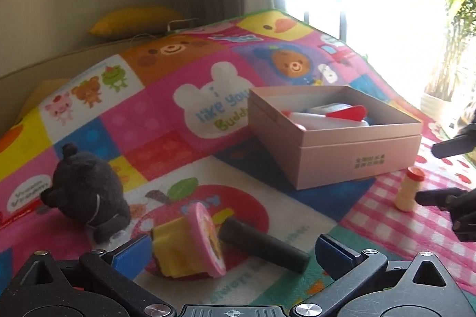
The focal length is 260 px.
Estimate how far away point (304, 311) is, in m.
0.062
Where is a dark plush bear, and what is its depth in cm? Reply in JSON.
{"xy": [90, 193], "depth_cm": 20.1}
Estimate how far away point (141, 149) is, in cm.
37.4
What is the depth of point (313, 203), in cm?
25.3
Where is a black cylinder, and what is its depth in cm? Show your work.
Position in the image: (263, 249)
Edges: (258, 257), (269, 235)
Size in the image = √((269 − 258)² + (257 − 235)²) = 25 px
Actual size ≈ 1.9 cm
Distance = focal length × actual size / size in the image = 260 × 1.9 / 25 = 19.8 cm
